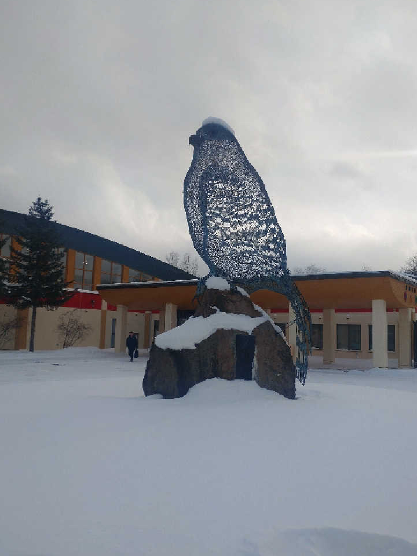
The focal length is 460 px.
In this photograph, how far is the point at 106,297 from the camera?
986 inches

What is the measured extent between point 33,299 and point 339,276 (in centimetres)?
1649

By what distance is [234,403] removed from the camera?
6.41 metres

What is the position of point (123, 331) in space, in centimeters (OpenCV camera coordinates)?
(-491, 310, 2644)

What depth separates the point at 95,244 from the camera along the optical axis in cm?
3561

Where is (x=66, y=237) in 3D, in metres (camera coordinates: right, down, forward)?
(-10.39, -2.99, 33.43)

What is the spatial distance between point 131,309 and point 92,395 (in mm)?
24105

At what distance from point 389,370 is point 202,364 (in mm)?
12066

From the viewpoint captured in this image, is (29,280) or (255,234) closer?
(255,234)

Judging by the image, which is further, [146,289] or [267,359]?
[146,289]

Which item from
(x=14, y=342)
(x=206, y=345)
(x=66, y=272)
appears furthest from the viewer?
(x=66, y=272)

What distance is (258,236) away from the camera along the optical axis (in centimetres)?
771

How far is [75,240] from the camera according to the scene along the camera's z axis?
1342 inches

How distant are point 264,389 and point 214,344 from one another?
3.43 feet

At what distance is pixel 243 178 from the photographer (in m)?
7.82

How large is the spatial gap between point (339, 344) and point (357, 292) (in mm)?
12103

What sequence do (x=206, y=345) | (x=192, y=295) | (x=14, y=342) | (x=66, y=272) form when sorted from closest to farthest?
1. (x=206, y=345)
2. (x=192, y=295)
3. (x=14, y=342)
4. (x=66, y=272)

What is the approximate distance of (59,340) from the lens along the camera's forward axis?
2948 centimetres

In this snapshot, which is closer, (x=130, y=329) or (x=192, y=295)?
(x=192, y=295)

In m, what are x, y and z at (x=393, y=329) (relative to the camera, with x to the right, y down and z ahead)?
(11.33, 3.13, 27.83)

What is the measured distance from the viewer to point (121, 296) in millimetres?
24356

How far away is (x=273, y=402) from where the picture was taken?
652cm

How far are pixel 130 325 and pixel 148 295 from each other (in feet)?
37.5
